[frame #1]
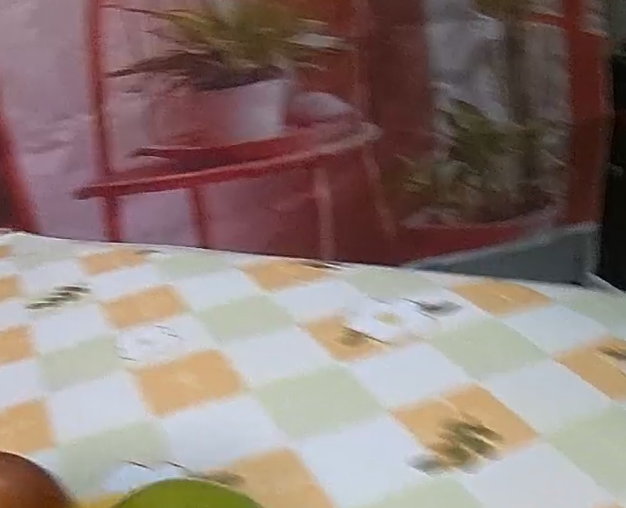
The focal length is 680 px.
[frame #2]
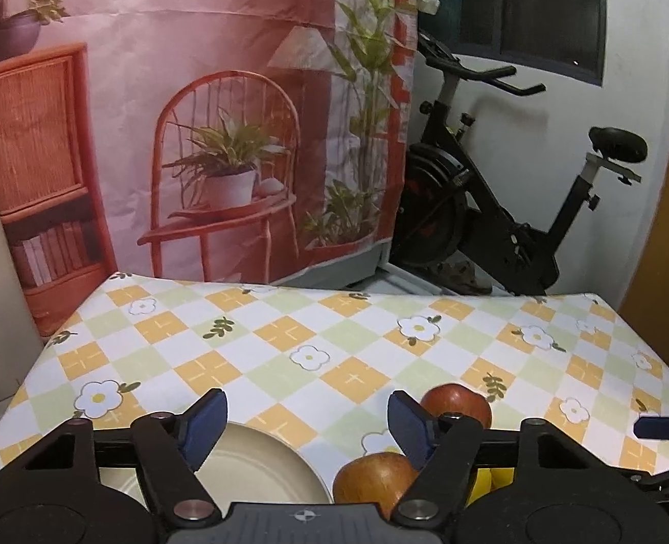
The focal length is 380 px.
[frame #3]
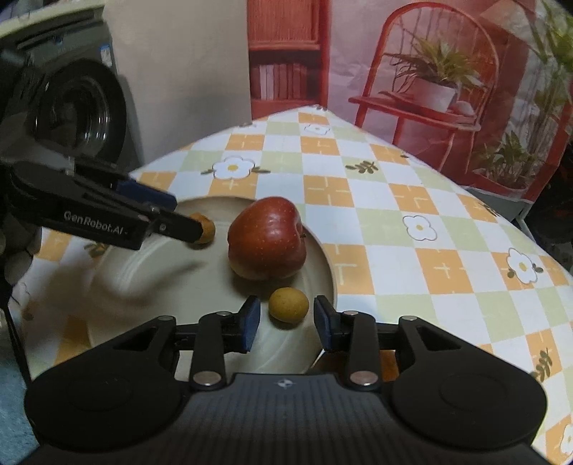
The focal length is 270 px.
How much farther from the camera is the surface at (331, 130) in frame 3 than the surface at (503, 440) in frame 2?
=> 33.5cm.
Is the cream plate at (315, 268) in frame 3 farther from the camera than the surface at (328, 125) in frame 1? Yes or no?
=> No.
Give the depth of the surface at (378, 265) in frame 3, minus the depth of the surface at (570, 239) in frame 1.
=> -105.9cm.
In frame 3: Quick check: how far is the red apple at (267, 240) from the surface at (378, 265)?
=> 11.3cm.
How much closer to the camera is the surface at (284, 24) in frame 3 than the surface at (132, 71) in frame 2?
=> 8.0cm.
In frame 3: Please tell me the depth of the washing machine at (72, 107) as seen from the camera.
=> 69.6cm.
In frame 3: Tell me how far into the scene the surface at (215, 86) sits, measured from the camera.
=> 91.3cm.
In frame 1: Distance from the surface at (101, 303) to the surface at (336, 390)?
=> 21.2cm.
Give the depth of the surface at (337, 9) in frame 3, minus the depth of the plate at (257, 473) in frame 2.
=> 19.4cm.
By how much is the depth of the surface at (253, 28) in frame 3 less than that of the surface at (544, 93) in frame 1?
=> 62.7cm.
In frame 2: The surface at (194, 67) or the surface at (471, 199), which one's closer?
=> The surface at (194, 67).
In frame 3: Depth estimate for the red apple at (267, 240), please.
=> 17.4cm.
